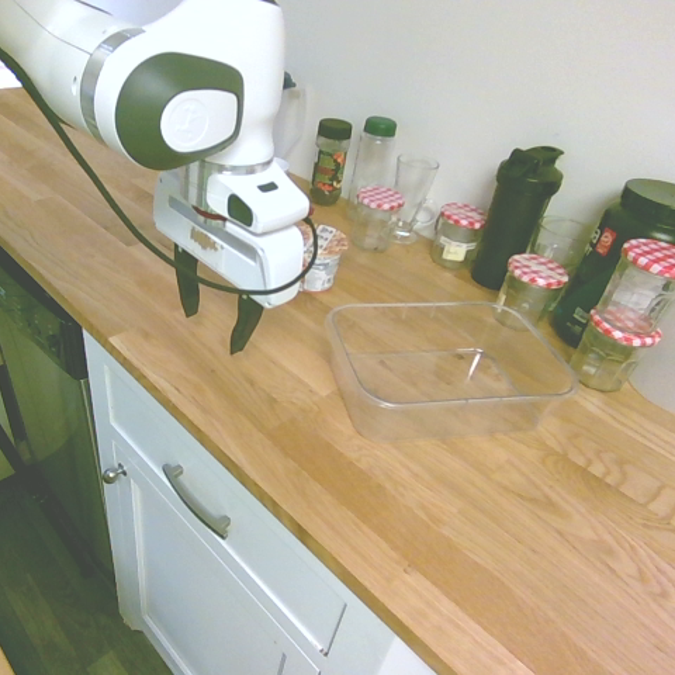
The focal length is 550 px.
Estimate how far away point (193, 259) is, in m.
0.62
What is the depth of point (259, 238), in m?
0.49
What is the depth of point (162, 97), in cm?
38.0
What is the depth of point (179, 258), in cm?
62.7
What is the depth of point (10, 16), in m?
0.39
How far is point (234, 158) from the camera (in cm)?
48.0
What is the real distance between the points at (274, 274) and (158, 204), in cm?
18.4
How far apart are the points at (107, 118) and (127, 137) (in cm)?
2.1
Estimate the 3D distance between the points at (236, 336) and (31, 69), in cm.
30.9
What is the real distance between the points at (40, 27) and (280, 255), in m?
0.26
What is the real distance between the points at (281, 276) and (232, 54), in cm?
18.8
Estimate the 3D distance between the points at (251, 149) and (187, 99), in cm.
10.2
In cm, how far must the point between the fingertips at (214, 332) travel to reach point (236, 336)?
5.8
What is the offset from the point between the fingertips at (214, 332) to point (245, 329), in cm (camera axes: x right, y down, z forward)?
3.9, -0.3, -5.5
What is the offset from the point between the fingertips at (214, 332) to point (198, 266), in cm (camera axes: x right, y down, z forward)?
-1.6, -7.6, -1.8
